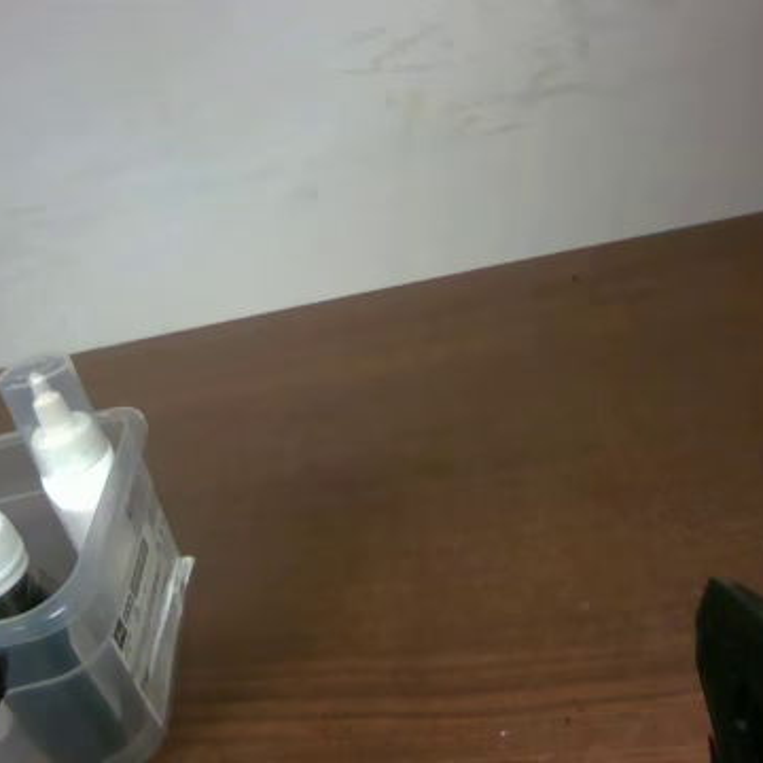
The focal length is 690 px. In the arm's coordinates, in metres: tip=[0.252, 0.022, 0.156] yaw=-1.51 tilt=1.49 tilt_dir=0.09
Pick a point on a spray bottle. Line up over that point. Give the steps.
Spray bottle: at (66, 454)
Spot straight below the gripper: below the picture
Gap right in the picture ~ -0.113 m
Gap up in the picture ~ 0.150 m
Picture right, in the arm's axes = (cos(yaw), sin(yaw)) = (cos(-1.51), sin(-1.51)) = (0.061, -0.998)
Picture up, in the arm's axes = (-sin(yaw), cos(yaw)) = (0.998, 0.061)
Move = gap right * picture right + gap up * picture up = -0.113 * (0.061, -0.998) + 0.150 * (0.998, 0.061) = (0.143, 0.122) m
New position = tip + move = (0.252, 0.022) + (0.143, 0.122) = (0.395, 0.144) m
Length of the move = sqrt(0.143**2 + 0.122**2) = 0.188 m
Lined up before moving (within 0.02 m)? 0.188 >= 0.02, so no
